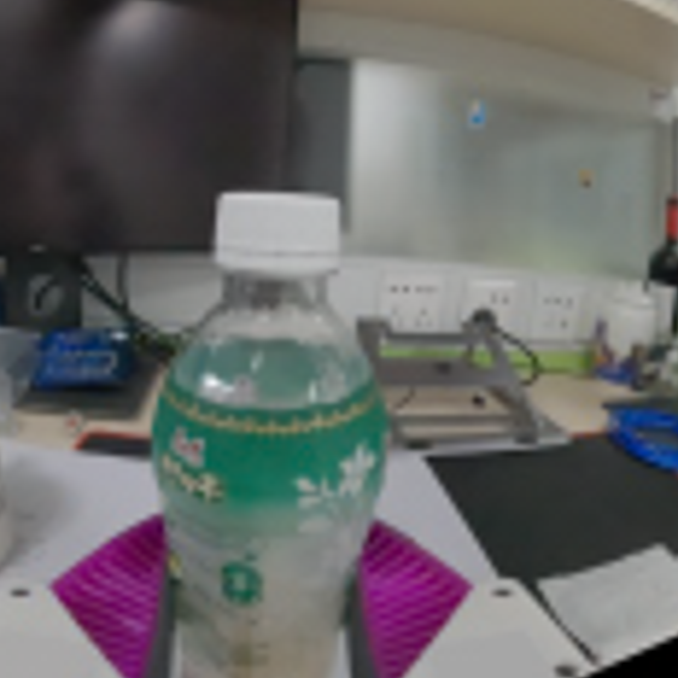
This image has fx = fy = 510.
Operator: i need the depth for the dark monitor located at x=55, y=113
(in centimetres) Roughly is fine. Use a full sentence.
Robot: From the viewpoint of this photo, the dark monitor located at x=55, y=113 is 43 centimetres away.
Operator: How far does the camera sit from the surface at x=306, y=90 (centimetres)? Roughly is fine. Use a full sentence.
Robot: The distance between the lens and the surface at x=306, y=90 is 62 centimetres.
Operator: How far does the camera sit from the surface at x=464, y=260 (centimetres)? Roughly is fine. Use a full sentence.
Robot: Seen from the camera, the surface at x=464, y=260 lies at a depth of 71 centimetres.
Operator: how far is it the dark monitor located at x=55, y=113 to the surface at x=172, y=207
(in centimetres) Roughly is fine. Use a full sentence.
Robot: The actual distance between the dark monitor located at x=55, y=113 and the surface at x=172, y=207 is close to 17 centimetres.
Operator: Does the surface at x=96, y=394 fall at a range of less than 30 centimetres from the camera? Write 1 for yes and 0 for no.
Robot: 0
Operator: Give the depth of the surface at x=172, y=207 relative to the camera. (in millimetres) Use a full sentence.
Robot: The camera sees the surface at x=172, y=207 at a depth of 518 millimetres.
